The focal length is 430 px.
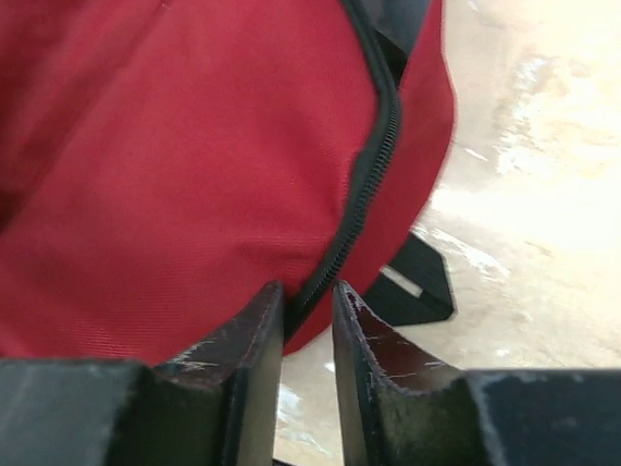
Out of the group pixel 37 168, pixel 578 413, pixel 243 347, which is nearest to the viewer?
pixel 578 413

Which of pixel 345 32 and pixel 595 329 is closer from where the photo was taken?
pixel 345 32

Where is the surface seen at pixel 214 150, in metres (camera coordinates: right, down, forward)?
(-0.045, -0.039, 0.203)

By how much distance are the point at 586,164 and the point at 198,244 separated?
23.1 centimetres

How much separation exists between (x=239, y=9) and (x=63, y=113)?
0.367 ft

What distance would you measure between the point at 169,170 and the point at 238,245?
2.34 inches

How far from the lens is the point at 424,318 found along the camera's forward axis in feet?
0.88

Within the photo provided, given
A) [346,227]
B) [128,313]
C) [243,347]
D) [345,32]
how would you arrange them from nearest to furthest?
[243,347]
[346,227]
[345,32]
[128,313]

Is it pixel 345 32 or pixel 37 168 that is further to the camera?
pixel 37 168

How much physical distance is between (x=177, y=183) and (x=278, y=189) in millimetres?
56

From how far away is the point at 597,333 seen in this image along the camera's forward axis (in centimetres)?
24.8

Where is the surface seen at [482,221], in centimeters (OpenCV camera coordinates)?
(10.8, -0.7, 26.8)

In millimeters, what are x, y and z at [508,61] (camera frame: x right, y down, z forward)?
(126, -109, 271)

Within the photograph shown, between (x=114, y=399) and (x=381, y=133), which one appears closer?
(x=114, y=399)

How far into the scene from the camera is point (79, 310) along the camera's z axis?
0.22 meters

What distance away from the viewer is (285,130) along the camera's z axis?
18.6 cm

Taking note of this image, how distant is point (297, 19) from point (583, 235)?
205 millimetres

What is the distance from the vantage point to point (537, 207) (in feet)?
0.86

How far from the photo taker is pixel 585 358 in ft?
0.82

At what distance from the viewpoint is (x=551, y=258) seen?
10.12 inches

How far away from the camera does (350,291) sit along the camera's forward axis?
129 millimetres

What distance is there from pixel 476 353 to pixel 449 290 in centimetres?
4.2

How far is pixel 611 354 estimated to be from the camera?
0.25 metres
